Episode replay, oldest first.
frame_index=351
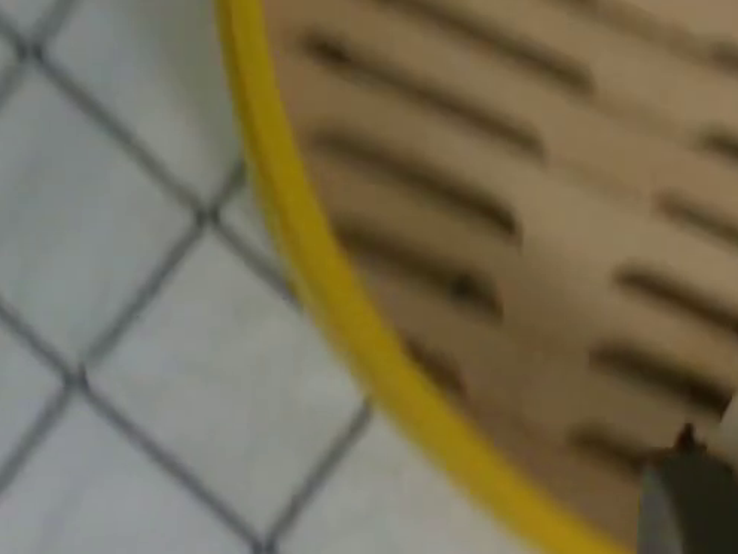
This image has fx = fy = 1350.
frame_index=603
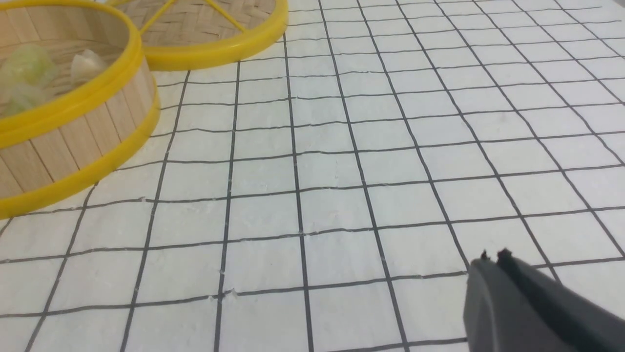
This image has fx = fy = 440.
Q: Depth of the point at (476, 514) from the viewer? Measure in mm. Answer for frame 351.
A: approximately 269 mm
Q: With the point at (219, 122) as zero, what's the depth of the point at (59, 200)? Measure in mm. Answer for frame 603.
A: approximately -62 mm
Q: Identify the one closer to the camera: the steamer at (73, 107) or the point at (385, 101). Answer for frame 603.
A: the steamer at (73, 107)
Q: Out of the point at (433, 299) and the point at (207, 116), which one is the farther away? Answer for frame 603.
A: the point at (207, 116)
